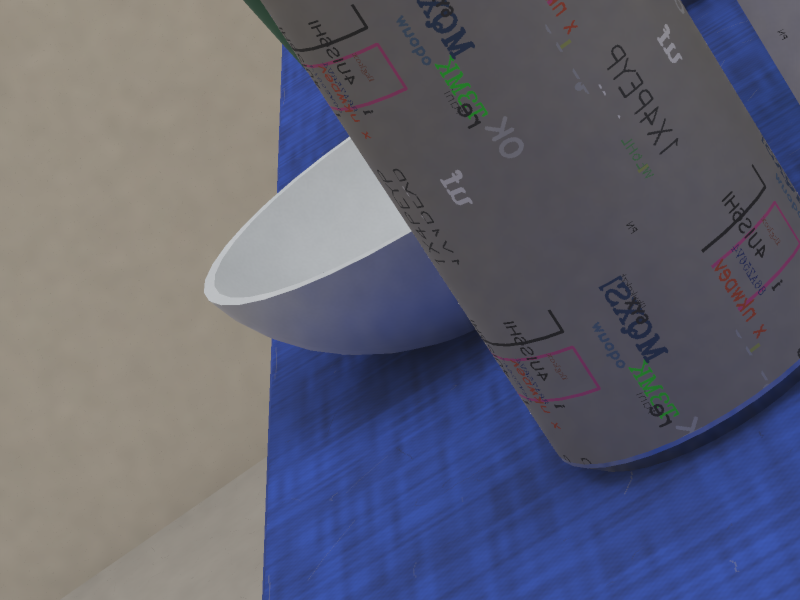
[INFO] estimated 3D distance, point <35, 3> to point <455, 227>: 305cm
[INFO] nearer to lens (point <35, 3> / point <363, 9>): Point <363, 9>
[INFO] point <155, 266> depth estimate: 359cm
[INFO] point <170, 371> z distance from camera: 362cm
[INFO] estimated depth of point <70, 277>: 357cm
[INFO] point <586, 343> to point <170, 371> straight line: 313cm
[INFO] point <363, 9> → point <155, 266> length: 311cm
[INFO] point <455, 227> range from camera: 51cm
